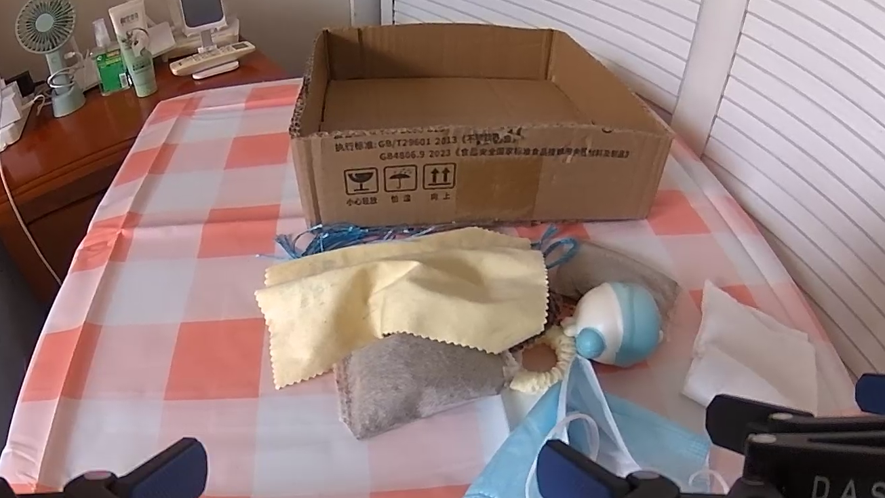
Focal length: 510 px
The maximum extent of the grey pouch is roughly eight centimetres.
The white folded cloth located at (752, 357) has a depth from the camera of twenty-four centimetres.
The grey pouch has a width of four centimetres.
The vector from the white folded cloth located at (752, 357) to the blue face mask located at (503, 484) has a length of eighteen centimetres.
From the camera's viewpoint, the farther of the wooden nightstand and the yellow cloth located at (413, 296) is the wooden nightstand.
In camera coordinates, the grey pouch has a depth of twenty-four centimetres.
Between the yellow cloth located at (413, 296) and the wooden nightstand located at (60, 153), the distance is sixty centimetres.
